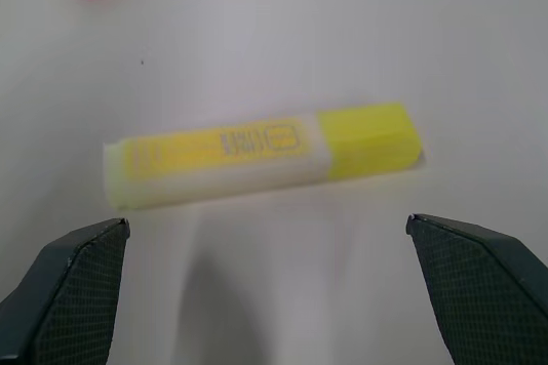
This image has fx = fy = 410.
In real life, the yellow highlighter at <330, 146> is about 103 mm long.
The real-world width of the yellow highlighter at <330, 146> is close to 23 mm.
